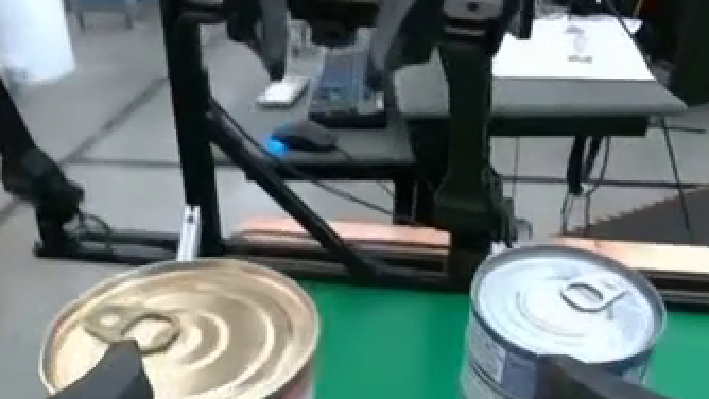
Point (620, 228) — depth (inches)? 110.1
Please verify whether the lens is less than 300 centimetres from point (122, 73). nope
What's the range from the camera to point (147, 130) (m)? 3.791
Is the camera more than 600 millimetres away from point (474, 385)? nope
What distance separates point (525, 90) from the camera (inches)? 48.9
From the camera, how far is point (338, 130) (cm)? 128.4
